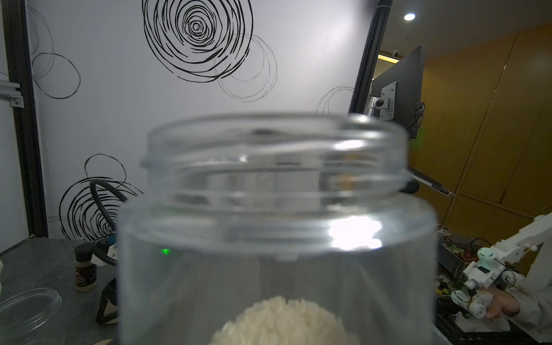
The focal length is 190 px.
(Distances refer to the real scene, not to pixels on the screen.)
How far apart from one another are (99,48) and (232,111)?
16.02 inches

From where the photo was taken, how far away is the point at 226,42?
1.967ft

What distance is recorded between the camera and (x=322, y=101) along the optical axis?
2.259 ft

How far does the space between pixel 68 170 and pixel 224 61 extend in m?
0.602

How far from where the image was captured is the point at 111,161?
634 mm

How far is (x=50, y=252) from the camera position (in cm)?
55.7

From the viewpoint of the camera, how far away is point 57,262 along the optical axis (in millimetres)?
529

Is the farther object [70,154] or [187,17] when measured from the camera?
[70,154]

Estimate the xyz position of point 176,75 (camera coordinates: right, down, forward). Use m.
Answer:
(-0.305, -0.292, 0.602)

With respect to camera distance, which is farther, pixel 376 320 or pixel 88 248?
pixel 88 248

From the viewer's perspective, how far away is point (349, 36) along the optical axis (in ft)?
2.130

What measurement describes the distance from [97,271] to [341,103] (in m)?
0.899

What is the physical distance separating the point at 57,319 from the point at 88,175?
15.62 inches

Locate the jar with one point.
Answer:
[274, 191]

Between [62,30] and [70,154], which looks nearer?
[62,30]

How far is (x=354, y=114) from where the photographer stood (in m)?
0.700

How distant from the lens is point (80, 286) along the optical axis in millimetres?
463

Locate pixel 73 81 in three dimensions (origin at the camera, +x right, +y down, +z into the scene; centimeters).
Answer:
(-59.3, -25.8, 56.7)
